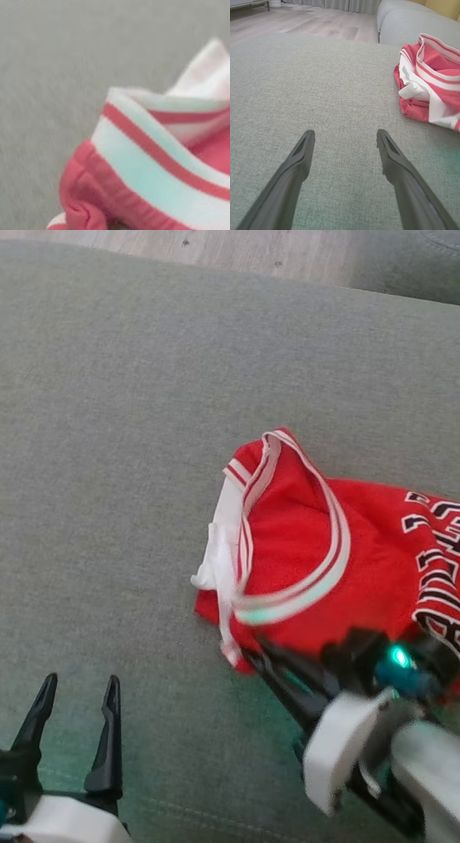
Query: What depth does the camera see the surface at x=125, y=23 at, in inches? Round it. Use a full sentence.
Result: The estimated depth of the surface at x=125, y=23 from the camera is 11 inches.
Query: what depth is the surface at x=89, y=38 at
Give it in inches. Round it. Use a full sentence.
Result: From the lens, the surface at x=89, y=38 is about 11 inches away.
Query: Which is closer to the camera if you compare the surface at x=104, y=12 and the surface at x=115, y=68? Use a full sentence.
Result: Looking at the surface at x=104, y=12 and the surface at x=115, y=68, what sits nearer the lens is the surface at x=115, y=68.
